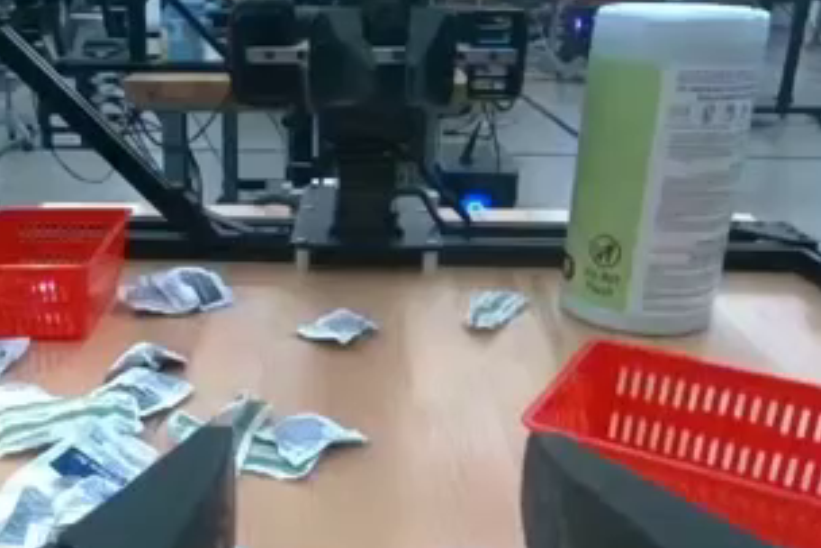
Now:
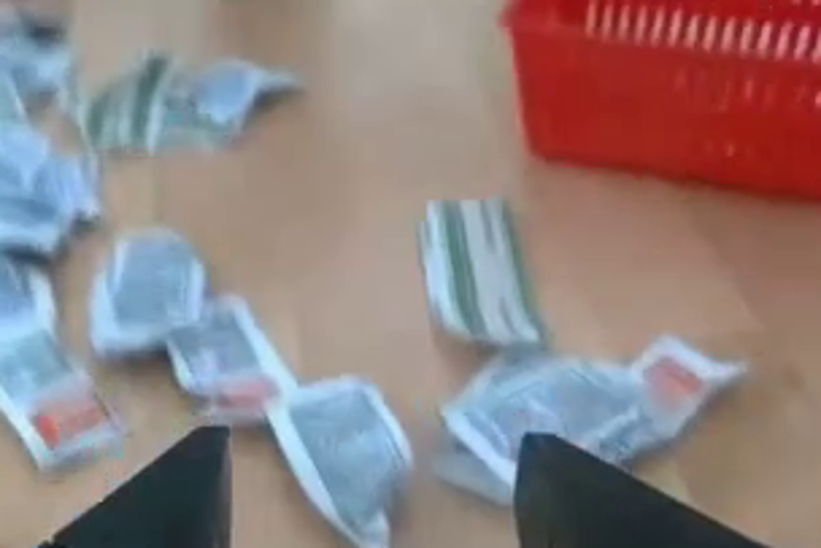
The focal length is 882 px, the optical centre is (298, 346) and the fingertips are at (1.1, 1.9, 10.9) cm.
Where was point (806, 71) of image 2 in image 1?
[786, 498]
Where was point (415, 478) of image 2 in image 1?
out of view
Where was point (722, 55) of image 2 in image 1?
[719, 473]
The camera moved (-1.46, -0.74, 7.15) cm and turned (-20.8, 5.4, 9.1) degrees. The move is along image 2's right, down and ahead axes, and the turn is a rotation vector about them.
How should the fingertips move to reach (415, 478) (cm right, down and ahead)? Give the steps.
Match in image 1: out of view, so can't triangulate
Estimated depth ≈ 22.8 cm
Right of the camera = (x − centre x) × depth ÷ focal length = (415 − 298) × 22.8 ÷ 882 = 3.0 cm
Down from the camera = (y − centre y) × depth ÷ focal length = (478 − 346) × 22.8 ÷ 882 = 3.4 cm
Offset = (right, down, depth) − fingertips = (3.0, 3.4, 22.8) − (1.1, 1.9, 10.9) = (1.9, 1.5, 11.9) cm
Would the fingertips close on that exact spot? no
